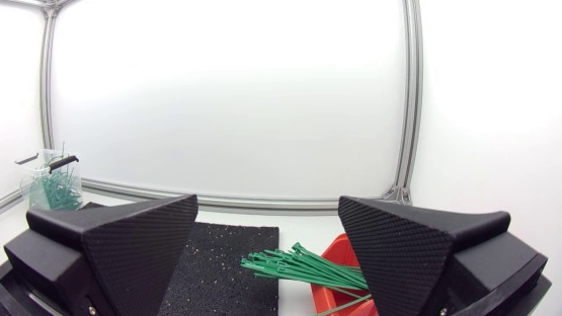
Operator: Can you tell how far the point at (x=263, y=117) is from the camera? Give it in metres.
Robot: 0.603
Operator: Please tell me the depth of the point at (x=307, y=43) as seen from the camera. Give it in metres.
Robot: 0.546
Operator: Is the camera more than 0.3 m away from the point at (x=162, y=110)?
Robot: yep
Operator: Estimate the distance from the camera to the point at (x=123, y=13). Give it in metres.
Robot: 0.495
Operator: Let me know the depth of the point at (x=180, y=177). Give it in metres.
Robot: 0.650
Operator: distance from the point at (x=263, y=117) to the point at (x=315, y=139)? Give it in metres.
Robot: 0.151
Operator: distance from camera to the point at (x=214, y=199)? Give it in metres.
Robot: 0.630
